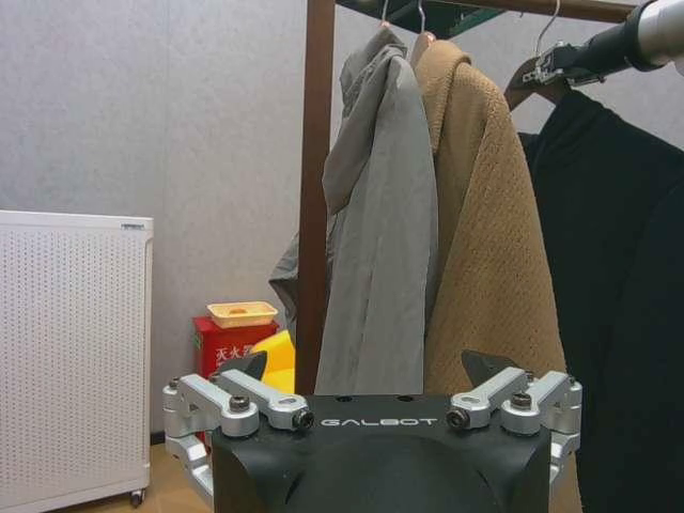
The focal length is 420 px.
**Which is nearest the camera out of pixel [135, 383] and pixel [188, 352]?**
pixel [135, 383]

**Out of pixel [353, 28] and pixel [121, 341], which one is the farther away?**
pixel [353, 28]

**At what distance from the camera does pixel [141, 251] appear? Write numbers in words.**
one hundred fifty centimetres

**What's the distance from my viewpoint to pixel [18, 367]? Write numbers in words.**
one hundred thirty-eight centimetres

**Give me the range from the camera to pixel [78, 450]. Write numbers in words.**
one hundred fifty-one centimetres

